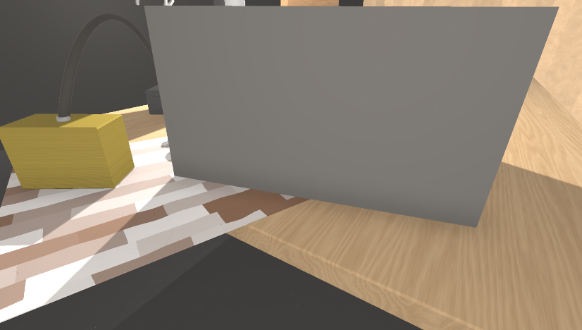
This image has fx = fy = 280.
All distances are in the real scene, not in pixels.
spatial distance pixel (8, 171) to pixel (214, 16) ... 262 centimetres
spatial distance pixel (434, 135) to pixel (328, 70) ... 13 centimetres
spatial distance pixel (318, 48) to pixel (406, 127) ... 12 centimetres
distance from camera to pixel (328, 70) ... 30 centimetres
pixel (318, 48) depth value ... 29 centimetres
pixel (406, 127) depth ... 30 centimetres
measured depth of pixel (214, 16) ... 31 centimetres
